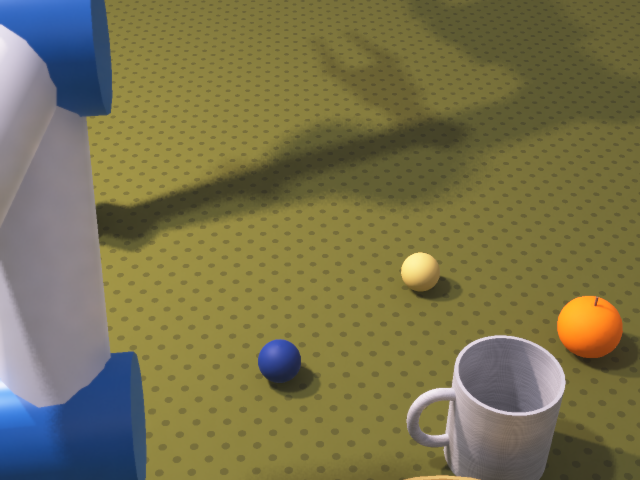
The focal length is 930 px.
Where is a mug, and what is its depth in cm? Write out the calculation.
Location: (489, 430)
Endpoints: (427, 392), (555, 423)
Size in pixels = sqrt((555 - 427)**2 + (423 - 392)**2) = 132 px
True size ~ 10.2 cm
Depth = focal length * true size / size in pixels = 930 * 10.2 / 132 = 71.9 cm
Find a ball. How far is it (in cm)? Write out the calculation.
Location: (279, 361)
Endpoints: (279, 339), (279, 382)
Size in pixels = 382 - 339 = 43 px
True size ~ 3.9 cm
Depth = focal length * true size / size in pixels = 930 * 3.9 / 43 = 84.3 cm
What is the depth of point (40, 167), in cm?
50.9
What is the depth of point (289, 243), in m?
1.023
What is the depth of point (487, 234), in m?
1.038
